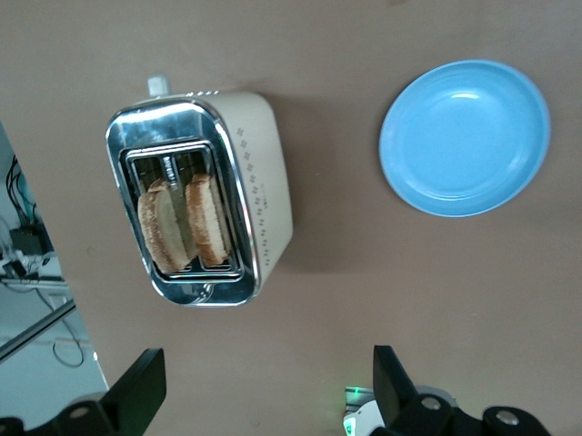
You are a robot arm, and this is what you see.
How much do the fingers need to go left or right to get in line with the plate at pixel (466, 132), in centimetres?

right 23.4 centimetres

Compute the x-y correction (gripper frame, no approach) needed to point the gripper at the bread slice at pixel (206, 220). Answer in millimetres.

left 77 millimetres / up 47 millimetres

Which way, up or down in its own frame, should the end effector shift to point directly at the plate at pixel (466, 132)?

up

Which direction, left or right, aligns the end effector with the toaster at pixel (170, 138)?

left

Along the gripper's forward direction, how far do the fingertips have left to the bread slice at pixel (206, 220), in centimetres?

~19.3 centimetres

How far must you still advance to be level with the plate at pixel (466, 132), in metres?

~0.306 metres

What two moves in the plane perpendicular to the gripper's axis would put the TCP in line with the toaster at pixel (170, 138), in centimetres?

left 11.7 centimetres / up 13.0 centimetres

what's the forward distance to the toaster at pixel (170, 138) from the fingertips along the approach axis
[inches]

~8.3 inches

